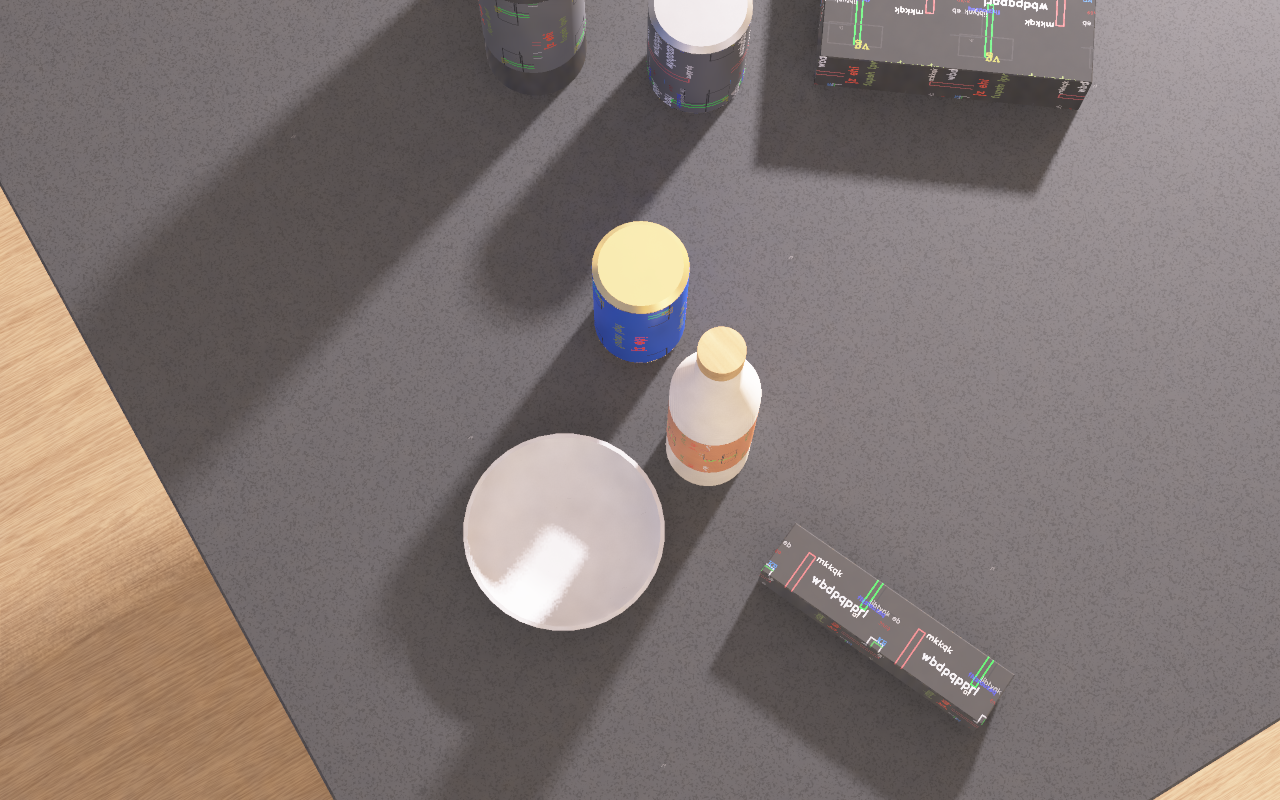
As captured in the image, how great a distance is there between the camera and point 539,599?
1430 mm

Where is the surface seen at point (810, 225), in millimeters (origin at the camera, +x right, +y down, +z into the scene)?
(126, -129, 1516)

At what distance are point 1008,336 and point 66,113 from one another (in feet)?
2.360

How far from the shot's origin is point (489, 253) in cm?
150.9

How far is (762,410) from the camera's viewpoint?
4.847 ft

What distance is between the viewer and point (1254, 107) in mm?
1544

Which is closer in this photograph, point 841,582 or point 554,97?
point 841,582

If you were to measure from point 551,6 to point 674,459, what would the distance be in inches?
12.79

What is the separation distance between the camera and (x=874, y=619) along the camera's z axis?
1400mm

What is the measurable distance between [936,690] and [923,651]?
1.09 inches

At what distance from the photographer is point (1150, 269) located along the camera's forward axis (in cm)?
150.9

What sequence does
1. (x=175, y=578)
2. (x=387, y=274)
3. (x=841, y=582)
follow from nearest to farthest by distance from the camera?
(x=841, y=582), (x=387, y=274), (x=175, y=578)

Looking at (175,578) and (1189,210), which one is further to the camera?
(175,578)

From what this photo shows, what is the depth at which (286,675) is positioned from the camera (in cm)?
142.3

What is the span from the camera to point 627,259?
4.523ft

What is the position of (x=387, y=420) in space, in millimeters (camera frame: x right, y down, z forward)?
(-181, 15, 1473)
